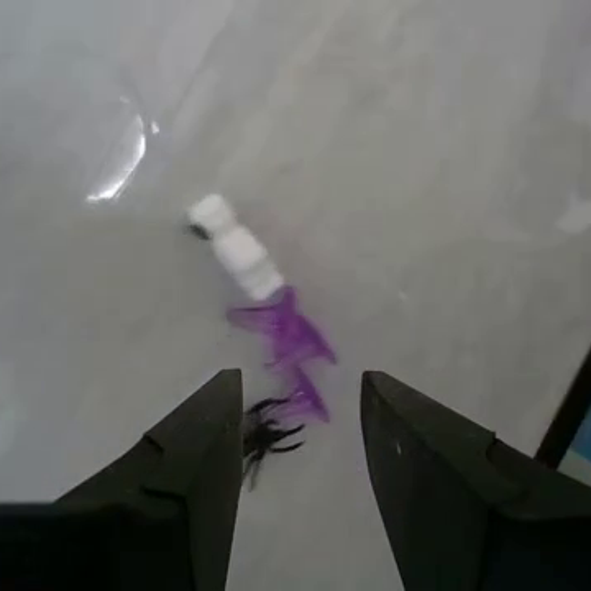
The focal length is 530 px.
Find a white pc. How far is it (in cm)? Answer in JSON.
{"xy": [232, 251], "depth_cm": 15.8}
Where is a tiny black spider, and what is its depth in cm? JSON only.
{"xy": [268, 430], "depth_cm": 18.6}
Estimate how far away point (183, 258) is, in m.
0.163
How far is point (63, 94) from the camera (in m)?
0.141
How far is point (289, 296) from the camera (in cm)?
17.8
